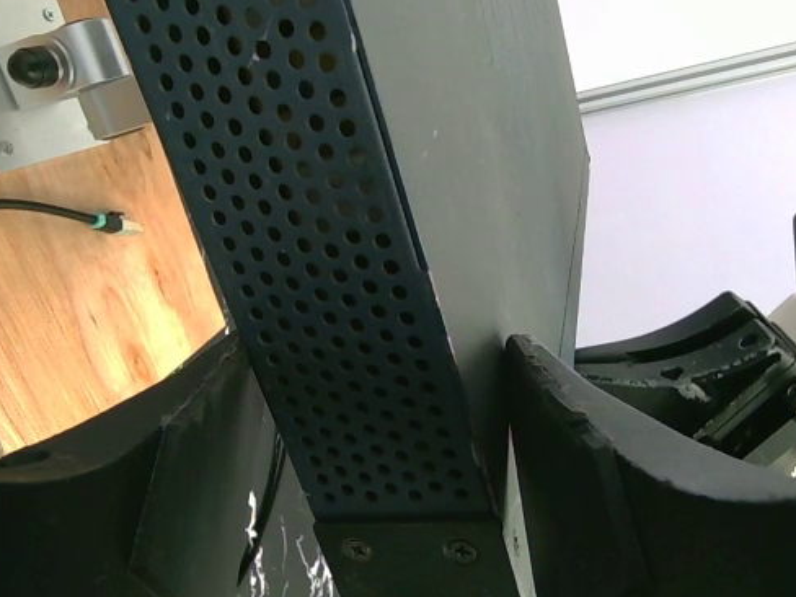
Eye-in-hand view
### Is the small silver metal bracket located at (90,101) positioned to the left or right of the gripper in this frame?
Left.

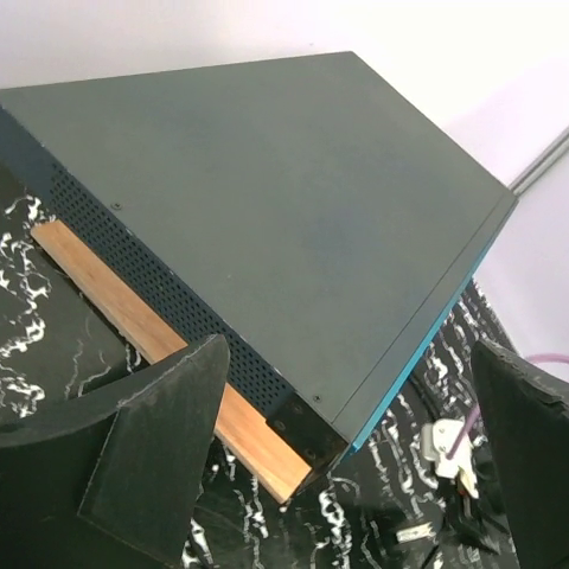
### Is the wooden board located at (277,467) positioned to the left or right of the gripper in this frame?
Left.

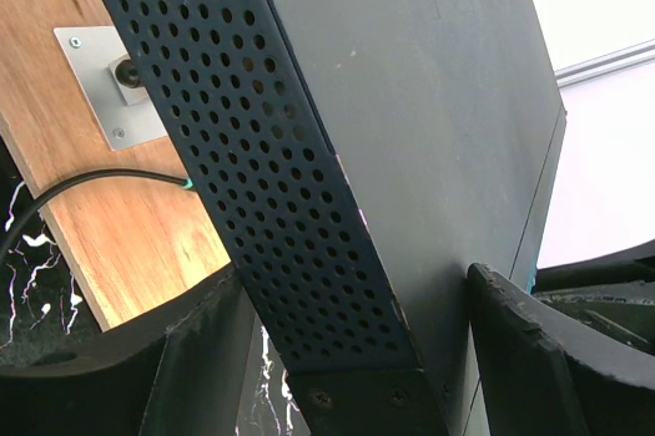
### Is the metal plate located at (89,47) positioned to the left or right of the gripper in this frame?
Left.

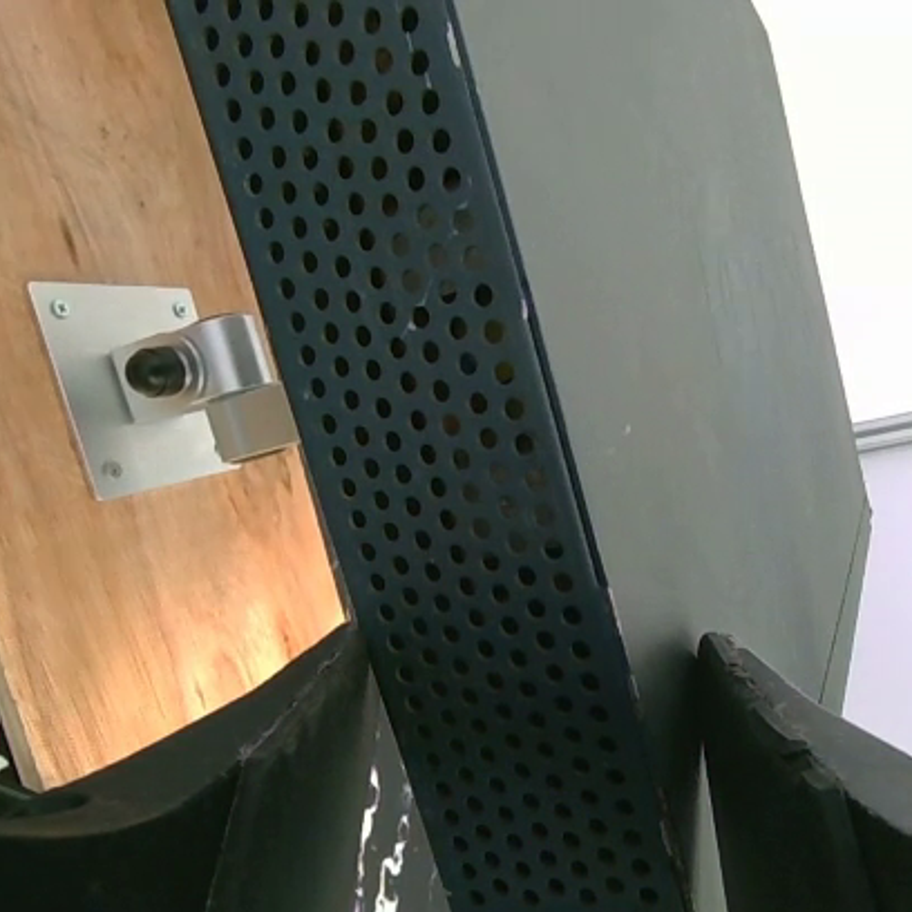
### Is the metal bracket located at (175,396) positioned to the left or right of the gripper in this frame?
Left.

